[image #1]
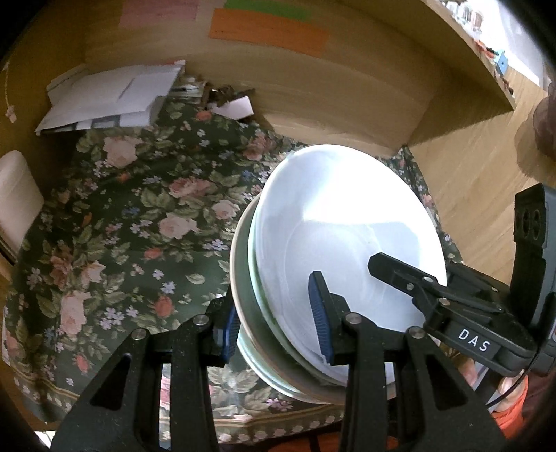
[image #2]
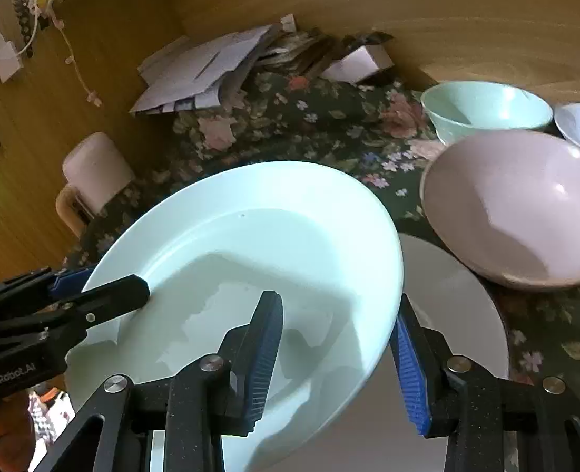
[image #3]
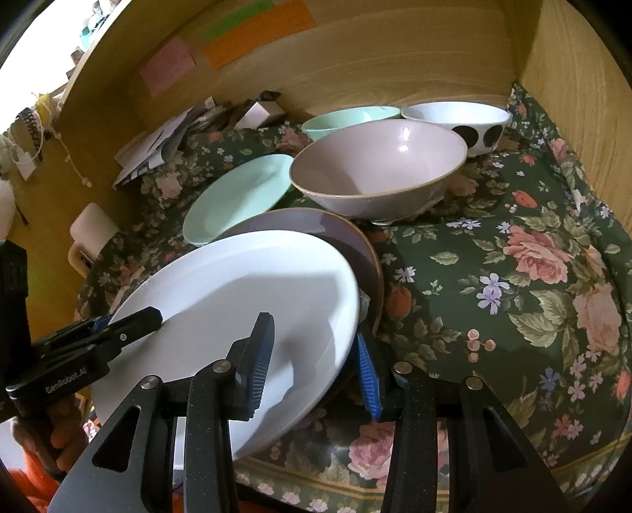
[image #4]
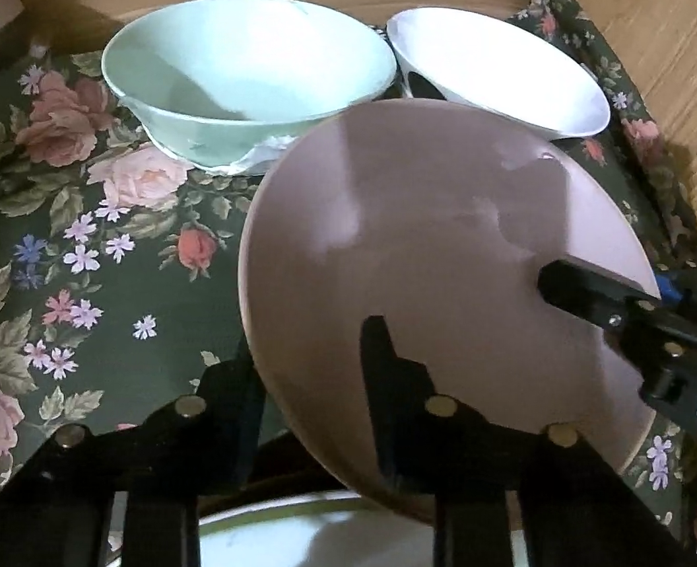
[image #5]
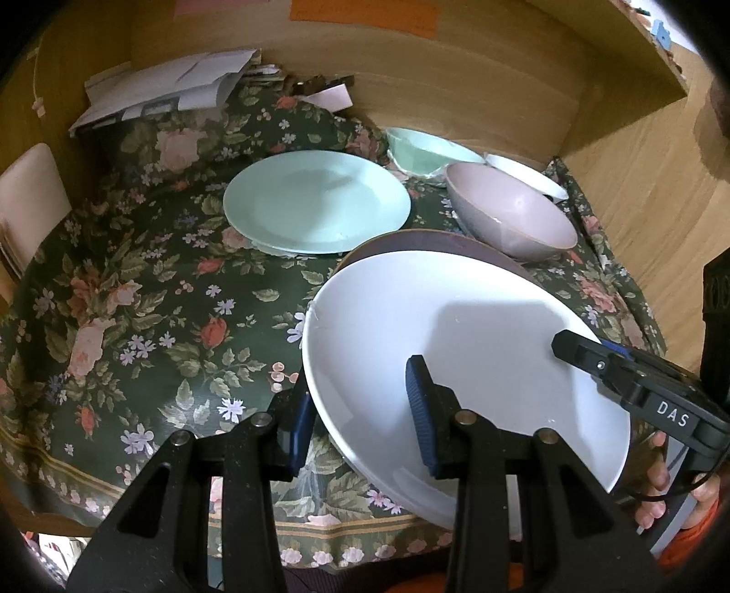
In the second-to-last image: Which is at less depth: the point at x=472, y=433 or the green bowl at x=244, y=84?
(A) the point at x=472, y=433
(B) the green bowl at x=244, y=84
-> A
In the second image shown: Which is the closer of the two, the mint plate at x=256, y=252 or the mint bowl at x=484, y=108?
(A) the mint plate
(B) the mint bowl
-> A
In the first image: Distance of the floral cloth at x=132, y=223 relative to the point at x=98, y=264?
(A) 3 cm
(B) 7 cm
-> B
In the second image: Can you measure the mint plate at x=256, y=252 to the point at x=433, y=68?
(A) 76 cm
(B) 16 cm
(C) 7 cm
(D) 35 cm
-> D
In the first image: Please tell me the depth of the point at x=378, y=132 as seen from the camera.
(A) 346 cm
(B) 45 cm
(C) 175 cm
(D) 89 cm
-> B
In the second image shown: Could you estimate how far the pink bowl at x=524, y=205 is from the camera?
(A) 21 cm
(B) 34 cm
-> A
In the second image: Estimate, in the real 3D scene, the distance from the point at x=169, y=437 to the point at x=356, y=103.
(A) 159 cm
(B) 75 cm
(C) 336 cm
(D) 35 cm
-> D
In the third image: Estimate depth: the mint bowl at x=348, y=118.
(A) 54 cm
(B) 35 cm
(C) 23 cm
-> B
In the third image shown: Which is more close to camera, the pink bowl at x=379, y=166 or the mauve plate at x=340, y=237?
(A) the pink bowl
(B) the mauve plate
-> B
